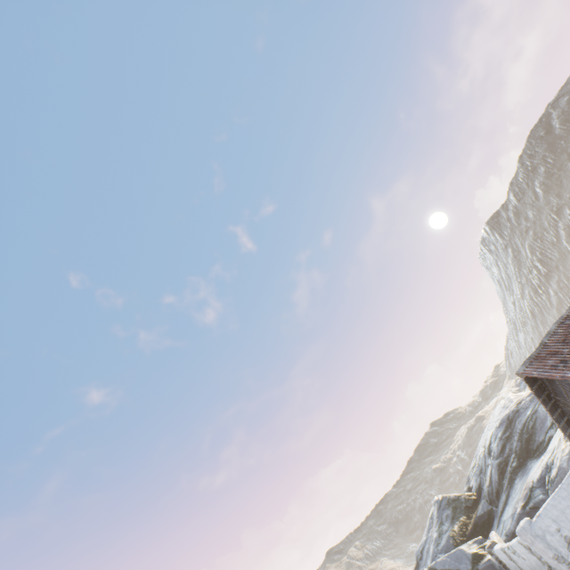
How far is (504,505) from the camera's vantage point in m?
21.4

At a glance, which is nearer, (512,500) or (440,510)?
(512,500)

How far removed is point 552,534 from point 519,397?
19000 mm

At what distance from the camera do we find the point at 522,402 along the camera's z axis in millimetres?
25469

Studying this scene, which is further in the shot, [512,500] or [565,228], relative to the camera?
[565,228]

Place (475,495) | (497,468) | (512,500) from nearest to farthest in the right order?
(512,500)
(497,468)
(475,495)

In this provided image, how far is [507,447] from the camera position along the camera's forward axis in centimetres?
2392

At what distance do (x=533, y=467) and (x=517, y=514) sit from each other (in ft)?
13.3

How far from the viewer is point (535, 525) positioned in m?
11.5

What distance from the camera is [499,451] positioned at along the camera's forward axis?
79.3 feet

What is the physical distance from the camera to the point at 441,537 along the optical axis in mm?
22453

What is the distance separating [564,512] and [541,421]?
14.4 m

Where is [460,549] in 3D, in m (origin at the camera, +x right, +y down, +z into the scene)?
(11.49, 17.30, 18.61)

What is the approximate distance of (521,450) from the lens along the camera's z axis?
22734mm

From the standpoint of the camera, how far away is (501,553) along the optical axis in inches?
567

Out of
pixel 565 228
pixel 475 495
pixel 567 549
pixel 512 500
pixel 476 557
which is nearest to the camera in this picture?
pixel 567 549

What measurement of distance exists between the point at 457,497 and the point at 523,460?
6.95 m

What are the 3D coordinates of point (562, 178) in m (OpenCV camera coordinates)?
(76.96, -29.52, 79.06)

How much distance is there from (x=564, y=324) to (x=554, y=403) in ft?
11.5

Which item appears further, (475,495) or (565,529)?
(475,495)

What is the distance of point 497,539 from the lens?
1812 centimetres

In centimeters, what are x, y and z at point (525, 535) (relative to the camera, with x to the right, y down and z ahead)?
(967, 1006, 1144)

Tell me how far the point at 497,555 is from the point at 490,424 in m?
17.1
